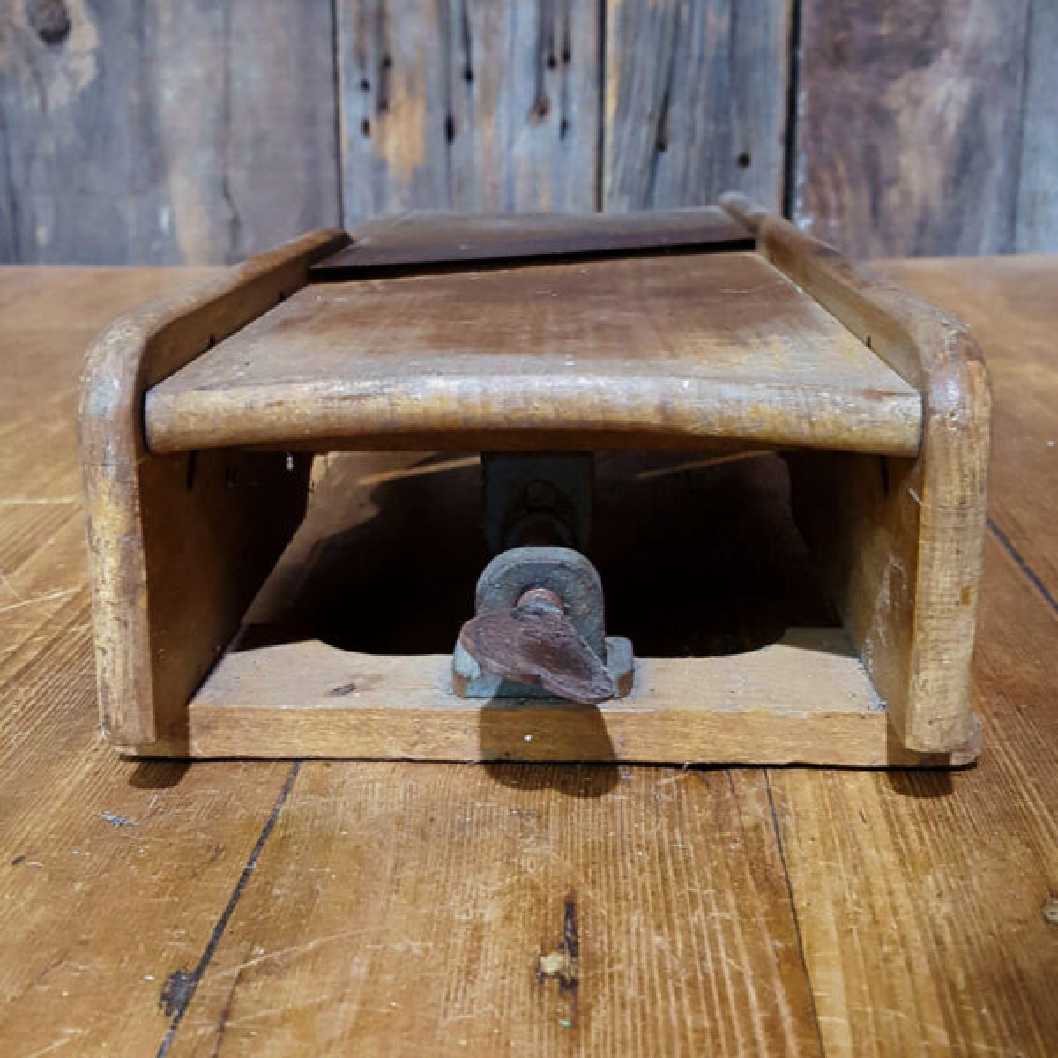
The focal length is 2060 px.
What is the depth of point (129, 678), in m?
0.340
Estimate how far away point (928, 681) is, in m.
0.332
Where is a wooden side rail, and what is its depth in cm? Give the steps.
Position in the image: (898, 503)
Edges: (840, 254), (940, 752)
Span in pixels = sqrt((940 - 840)**2 + (752 - 254)**2) = 508 px
True span ~ 8.3 cm
Distance = focal length * true span / span in pixels = 2060 * 8.3 / 508 = 33.7 cm
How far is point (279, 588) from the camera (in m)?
0.444
